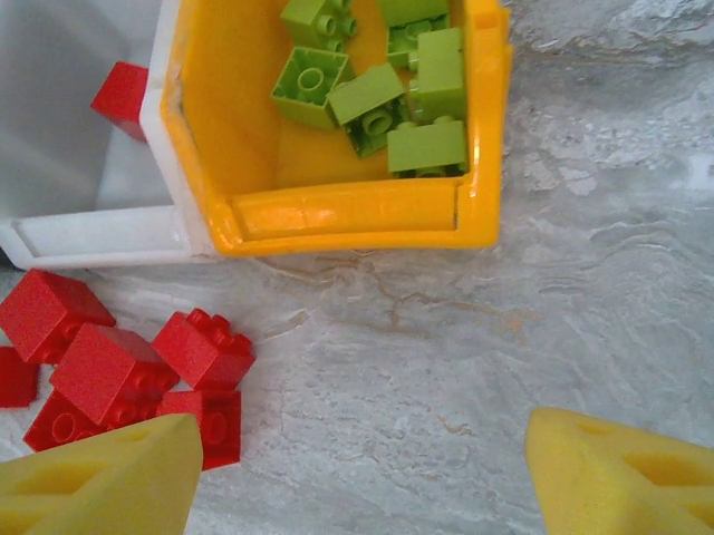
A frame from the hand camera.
<question>The surface at (618,146) is it farther from camera than the surface at (20,154)? (Y/N)</question>
<answer>N</answer>
<question>At what distance from the camera does the red bricks located at (106,368) appear in centimeters? Round it. Just the number.</question>
<answer>19</answer>
<question>The surface at (272,64) — depth in centimeters? Round it. Just the number.</question>
<answer>23</answer>
<question>How much is the distance from the red bricks located at (106,368) to the surface at (263,477) in centimeters? Round it. Just the number.</question>
<answer>9</answer>
<question>Between the surface at (573,288) and the surface at (66,328), which is further from where the shot was taken?</question>
<answer>surface at (66,328)</answer>
